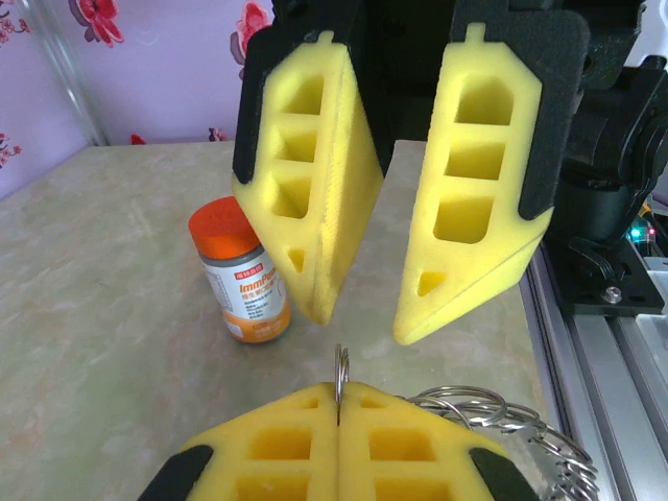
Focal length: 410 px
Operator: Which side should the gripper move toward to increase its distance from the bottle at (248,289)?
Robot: right
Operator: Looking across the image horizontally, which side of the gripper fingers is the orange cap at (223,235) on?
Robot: left
